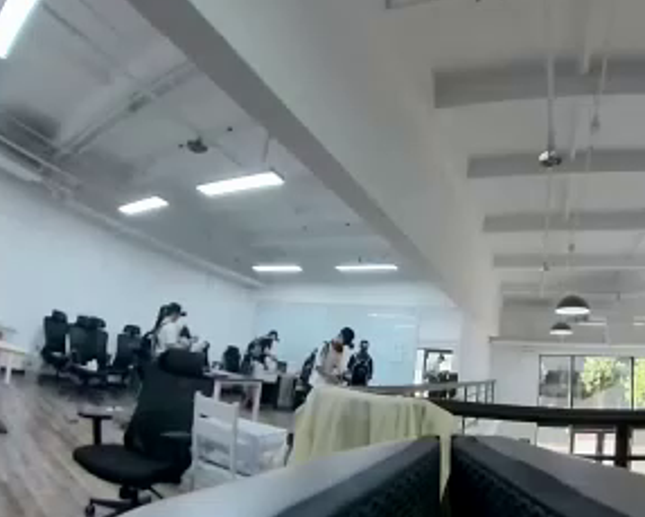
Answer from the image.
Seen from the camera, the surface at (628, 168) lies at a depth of 2.85 m.
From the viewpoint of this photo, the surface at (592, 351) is 4.72 m away.
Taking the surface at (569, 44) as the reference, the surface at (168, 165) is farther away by 3.49 m.
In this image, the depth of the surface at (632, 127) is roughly 2.47 m.
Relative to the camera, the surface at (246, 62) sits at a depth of 1.29 m.
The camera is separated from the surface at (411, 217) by 2.68 m.
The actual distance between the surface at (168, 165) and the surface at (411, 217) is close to 4.34 m.
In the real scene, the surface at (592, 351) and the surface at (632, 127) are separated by 4.25 m, point to point.
